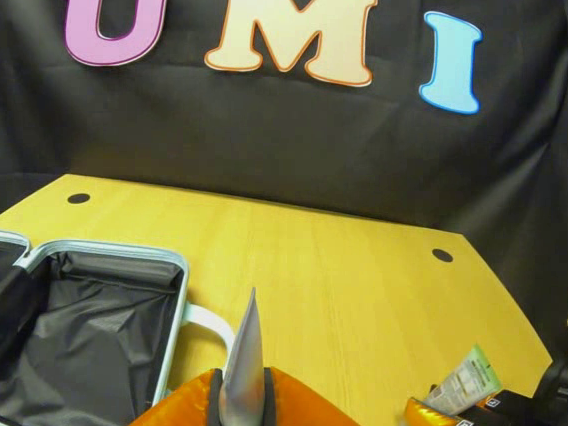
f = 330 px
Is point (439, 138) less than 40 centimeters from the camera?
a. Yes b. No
b. No
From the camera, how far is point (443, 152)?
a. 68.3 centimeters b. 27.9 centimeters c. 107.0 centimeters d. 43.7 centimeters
a. 68.3 centimeters
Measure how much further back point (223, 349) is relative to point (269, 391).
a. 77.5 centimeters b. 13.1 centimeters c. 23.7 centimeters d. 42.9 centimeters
c. 23.7 centimeters
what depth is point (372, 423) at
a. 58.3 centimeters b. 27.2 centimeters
b. 27.2 centimeters
